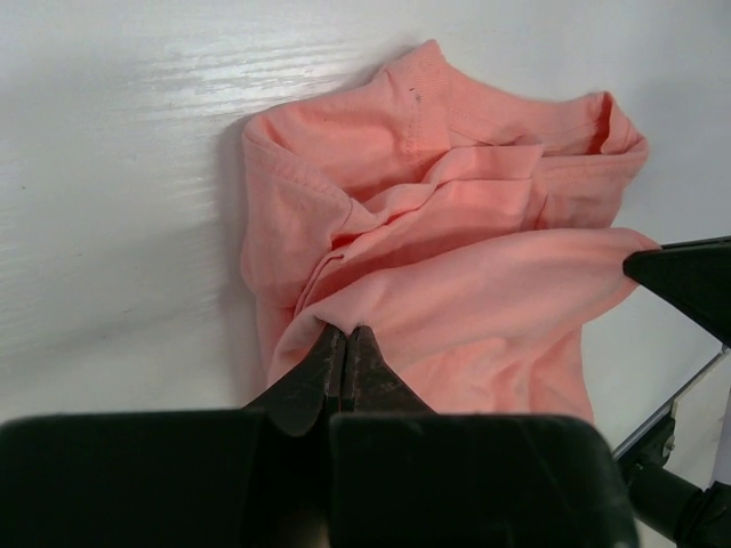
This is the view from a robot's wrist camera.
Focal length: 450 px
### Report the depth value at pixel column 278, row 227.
166 mm.

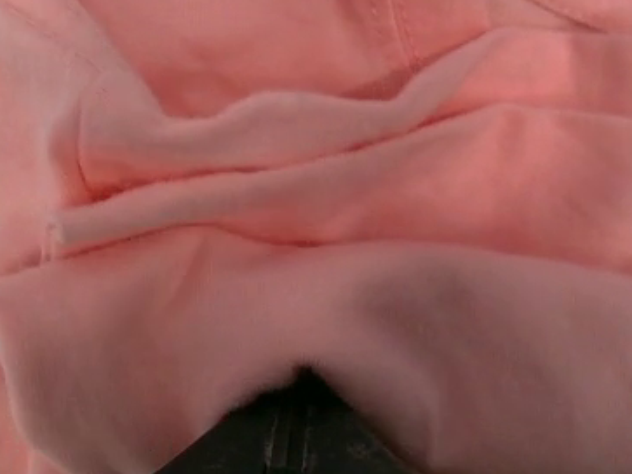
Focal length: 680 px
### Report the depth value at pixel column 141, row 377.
123 mm.

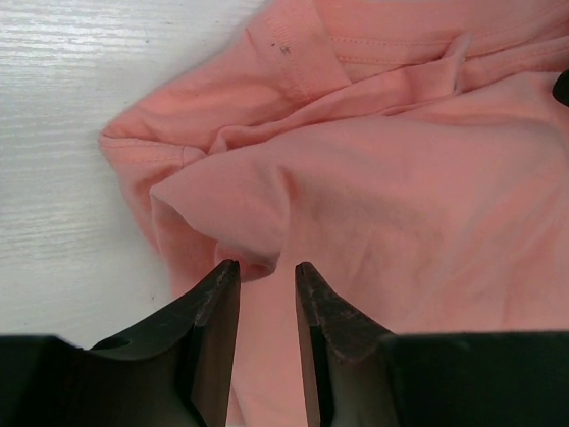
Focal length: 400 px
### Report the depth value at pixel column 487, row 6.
187 mm.

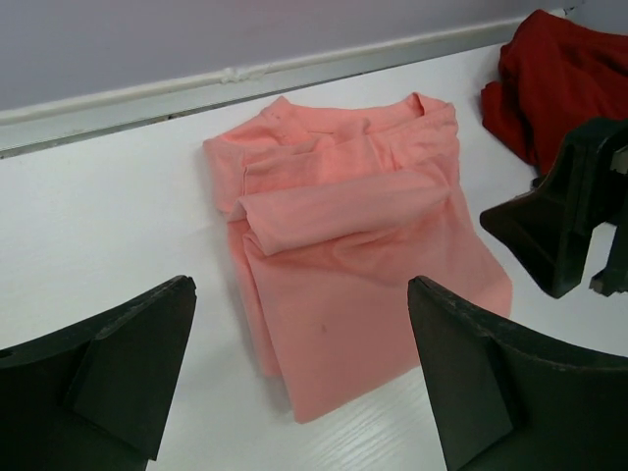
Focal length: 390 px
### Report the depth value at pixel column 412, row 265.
329 mm.

